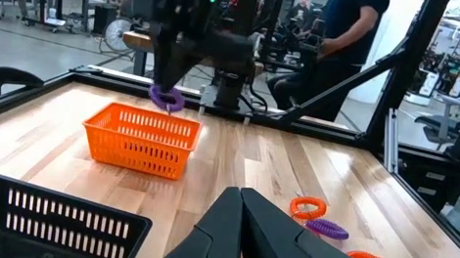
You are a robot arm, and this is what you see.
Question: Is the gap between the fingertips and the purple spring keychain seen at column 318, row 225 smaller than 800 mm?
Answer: Yes.

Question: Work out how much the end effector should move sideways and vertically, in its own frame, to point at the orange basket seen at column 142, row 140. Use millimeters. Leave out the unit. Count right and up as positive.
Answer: [-108, -75]

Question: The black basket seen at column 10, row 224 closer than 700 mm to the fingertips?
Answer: Yes.

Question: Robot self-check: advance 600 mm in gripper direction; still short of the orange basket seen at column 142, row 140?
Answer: No.

